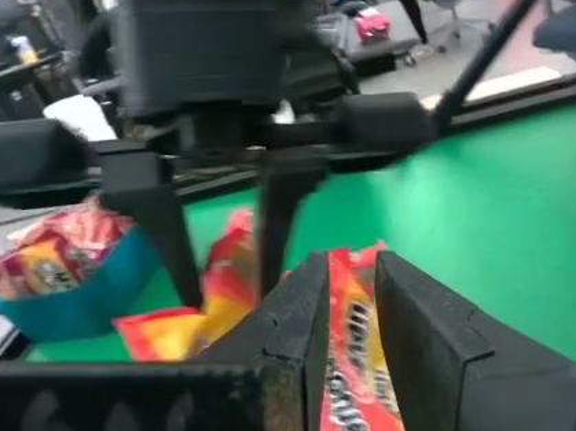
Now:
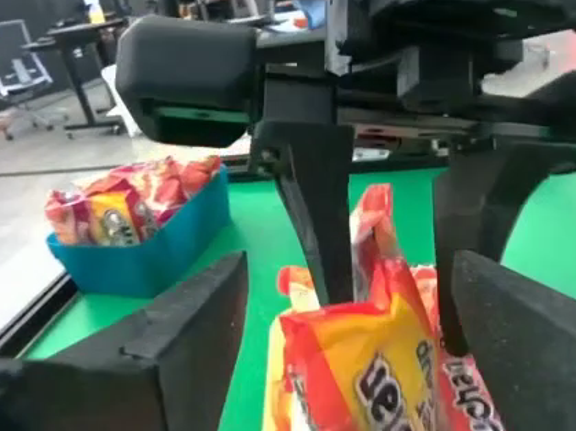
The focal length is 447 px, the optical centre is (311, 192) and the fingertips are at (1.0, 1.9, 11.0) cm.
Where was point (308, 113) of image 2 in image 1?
[139, 173]
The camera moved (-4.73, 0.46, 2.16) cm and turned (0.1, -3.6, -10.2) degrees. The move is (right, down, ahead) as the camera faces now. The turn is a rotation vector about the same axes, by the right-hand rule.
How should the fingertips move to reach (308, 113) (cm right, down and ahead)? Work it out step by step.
Same point in image 1: (139, 173)
Lens distortion: small
With the camera's turn undone = (139, 173) rotated by (-0.1, 3.6, 10.2) degrees = (176, 147)
Disparity in x = 176 - 308 = -132 px
Pixels from centre = 176 - 311 = -135 px
Depth = (focal length * move right - pixels from centre * move ahead) / disparity = (447 * (-4.73) - (-135) * 2.16) / (-132) = (-2114.31 - (-291.6)) / (-132) = -1822.71 / (-132) = 13.8 cm
Right of the camera = (x - centre x) * depth / focal length = (308 - 311) * 13.8 / 447 = -0.1 cm
Down from the camera = (y - centre y) * depth / focal length = (113 - 192) * 13.8 / 447 = -2.4 cm
Offset = (right, down, depth) - fingertips = (-0.1, -2.4, 13.8) - (1.0, 1.9, 11.0) = (-1.1, -4.3, 2.8) cm
Between the fingers? no
